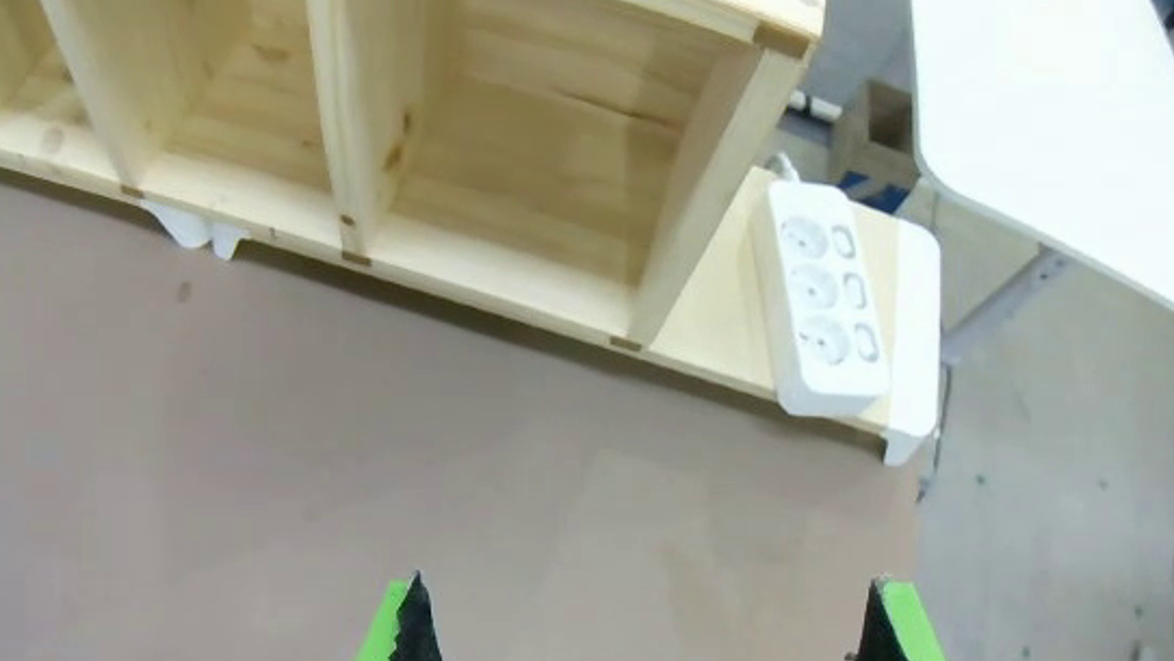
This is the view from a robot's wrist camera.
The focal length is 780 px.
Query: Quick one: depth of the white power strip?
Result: 53.9 cm
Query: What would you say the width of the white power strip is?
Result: 7.9 cm
